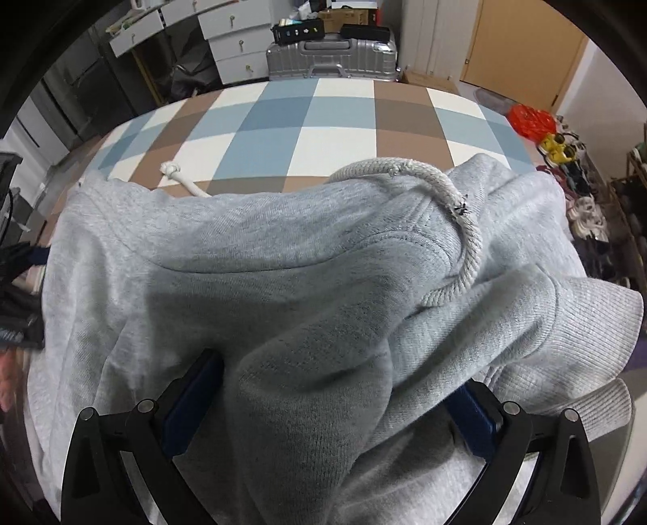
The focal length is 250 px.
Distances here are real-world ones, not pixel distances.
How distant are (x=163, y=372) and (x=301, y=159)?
16.0cm

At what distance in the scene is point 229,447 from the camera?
0.083 m

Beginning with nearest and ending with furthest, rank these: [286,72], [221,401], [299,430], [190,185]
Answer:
1. [299,430]
2. [221,401]
3. [190,185]
4. [286,72]

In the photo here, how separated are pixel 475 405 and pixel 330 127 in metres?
0.202

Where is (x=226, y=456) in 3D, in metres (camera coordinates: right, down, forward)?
(-0.047, 0.079, 0.082)

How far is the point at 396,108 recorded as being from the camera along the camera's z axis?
0.181 metres

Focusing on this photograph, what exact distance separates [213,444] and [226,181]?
0.163 m

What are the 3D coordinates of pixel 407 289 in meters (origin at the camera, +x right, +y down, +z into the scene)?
(0.025, 0.003, 0.081)

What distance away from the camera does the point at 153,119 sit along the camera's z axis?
0.710 feet

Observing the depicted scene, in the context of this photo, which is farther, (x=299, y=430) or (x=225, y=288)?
(x=225, y=288)

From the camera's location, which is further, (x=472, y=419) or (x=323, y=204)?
(x=323, y=204)

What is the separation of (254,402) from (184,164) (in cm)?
19.6

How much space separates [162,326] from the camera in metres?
0.106

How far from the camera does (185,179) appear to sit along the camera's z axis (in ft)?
0.527

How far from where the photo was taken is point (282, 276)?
101mm

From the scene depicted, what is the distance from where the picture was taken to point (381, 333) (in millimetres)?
76

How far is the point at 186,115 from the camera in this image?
20.4 centimetres
